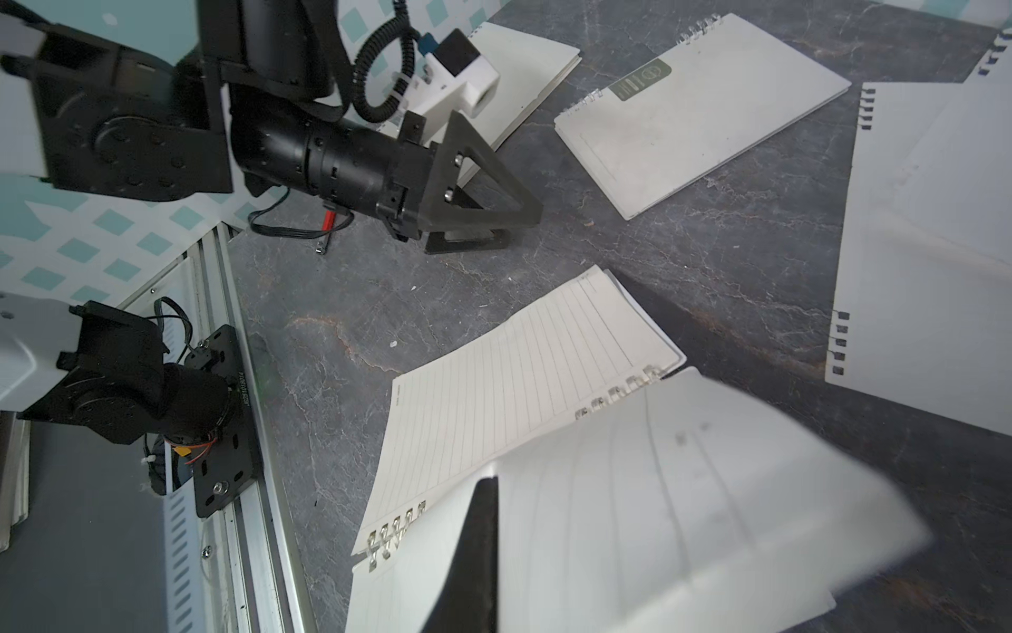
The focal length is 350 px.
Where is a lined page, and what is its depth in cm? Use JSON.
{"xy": [511, 385], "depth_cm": 29.7}
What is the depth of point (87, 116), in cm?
17.4
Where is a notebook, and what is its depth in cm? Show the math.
Position in the image: (648, 133)
Endpoints: (584, 167), (789, 46)
Size in pixels = sqrt((789 - 584)^2 + (167 - 46)^2) = 238 px
Actual size: about 23.2 cm
Distance from the camera = focal length * actual size / size in pixels = 350 * 23.2 / 238 = 34.1 cm
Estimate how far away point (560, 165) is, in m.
0.389
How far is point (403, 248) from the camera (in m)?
0.414
